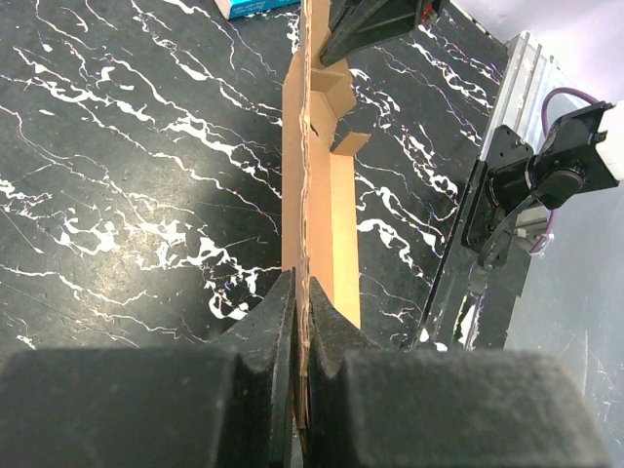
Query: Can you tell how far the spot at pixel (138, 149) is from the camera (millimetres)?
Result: 338 millimetres
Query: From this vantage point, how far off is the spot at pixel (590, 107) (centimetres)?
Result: 40.0 centimetres
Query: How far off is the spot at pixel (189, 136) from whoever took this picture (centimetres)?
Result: 35.8 centimetres
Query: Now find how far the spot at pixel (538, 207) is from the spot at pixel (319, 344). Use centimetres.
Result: 49.3 centimetres
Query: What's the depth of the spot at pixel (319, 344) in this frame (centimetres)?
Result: 8.1 centimetres
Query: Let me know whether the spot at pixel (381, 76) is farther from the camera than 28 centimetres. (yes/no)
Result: Yes
